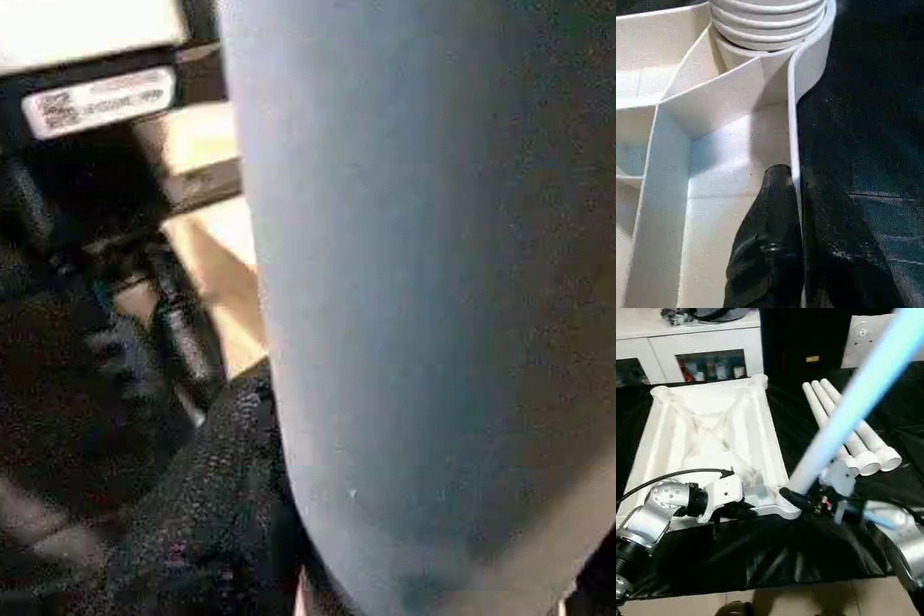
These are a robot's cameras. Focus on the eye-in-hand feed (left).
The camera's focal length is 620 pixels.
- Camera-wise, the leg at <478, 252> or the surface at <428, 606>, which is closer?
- Of the leg at <478, 252> and the surface at <428, 606>, nearest the camera position is the leg at <478, 252>.
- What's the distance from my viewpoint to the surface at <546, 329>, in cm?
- The depth of the surface at <546, 329> is 4.5 cm.
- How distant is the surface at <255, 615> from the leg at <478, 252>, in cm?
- The segment joining the leg at <478, 252> and the surface at <255, 615> has a length of 4.8 cm.
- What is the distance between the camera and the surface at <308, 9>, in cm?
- The surface at <308, 9> lies at roughly 3.9 cm from the camera.
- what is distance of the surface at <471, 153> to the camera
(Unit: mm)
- The range from the camera to the surface at <471, 153> is 39 mm.
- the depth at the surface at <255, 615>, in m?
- The surface at <255, 615> lies at roughly 0.068 m from the camera.
